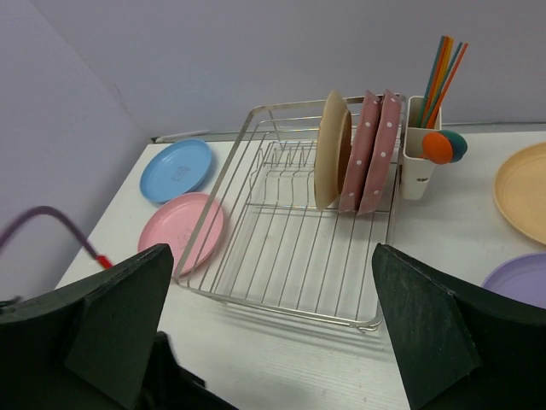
<question>Where's the utensil cup relative to the claw, left or right?</question>
<answer>right</answer>
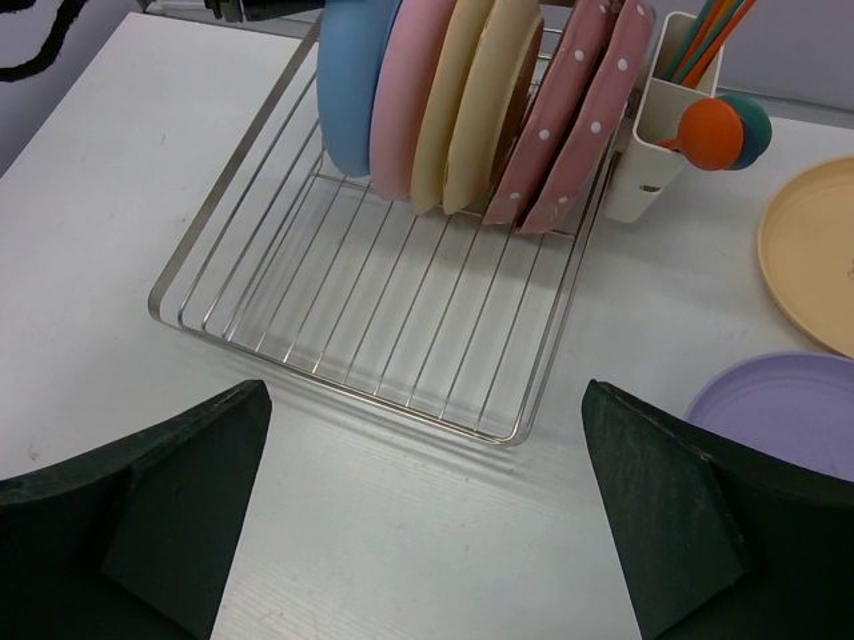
<question>Where's the lavender plate at column 787, row 412 relative to the claw, left or right?</question>
<answer>right</answer>
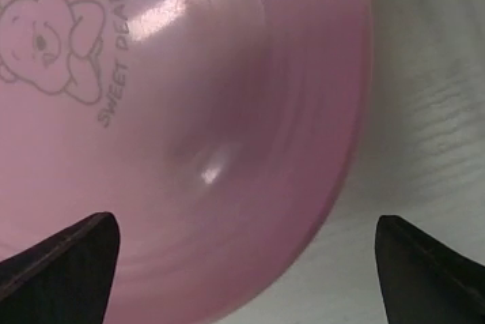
<question>Where's the pink plate at column 82, row 75 relative to the claw, left or right?</question>
<answer>left</answer>
